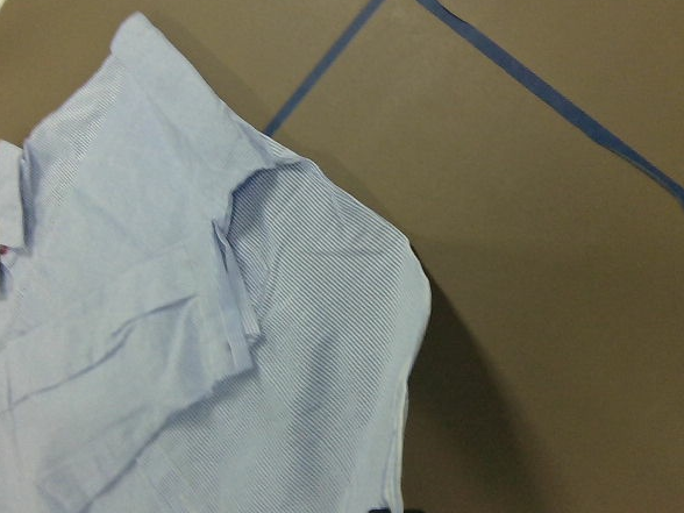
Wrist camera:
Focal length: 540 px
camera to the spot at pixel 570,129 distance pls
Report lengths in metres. 0.329
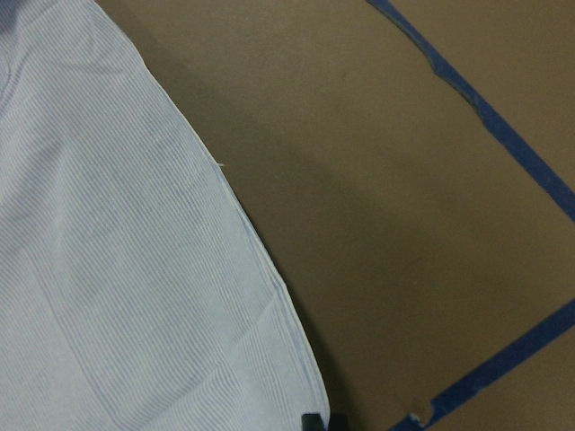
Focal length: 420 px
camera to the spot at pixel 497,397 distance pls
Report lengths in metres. 0.203
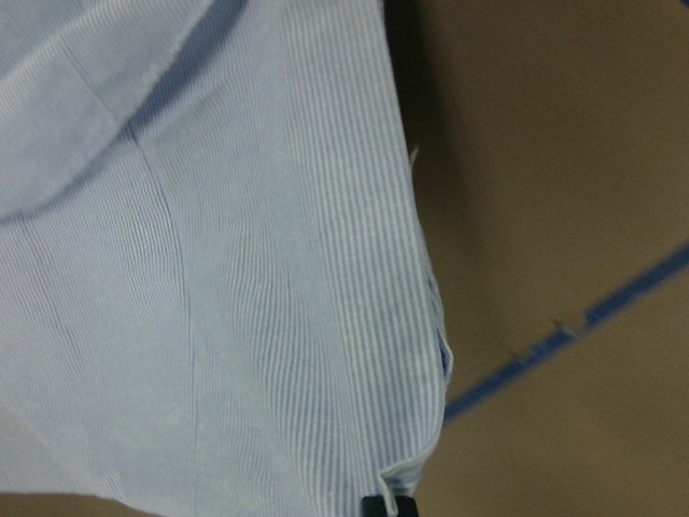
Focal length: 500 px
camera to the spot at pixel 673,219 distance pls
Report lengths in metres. 0.224
